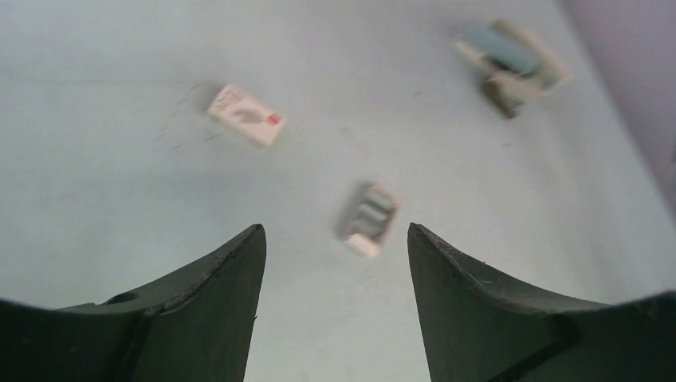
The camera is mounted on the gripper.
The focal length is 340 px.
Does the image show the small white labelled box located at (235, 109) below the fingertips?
No.
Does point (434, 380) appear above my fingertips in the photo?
No.
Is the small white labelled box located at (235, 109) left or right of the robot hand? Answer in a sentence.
The lateral correction needed for the small white labelled box located at (235, 109) is to the left.
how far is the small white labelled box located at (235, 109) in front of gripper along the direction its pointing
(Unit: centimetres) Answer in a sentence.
The forward distance from the fingertips along the gripper's pointing direction to the small white labelled box located at (235, 109) is 14.1 centimetres.
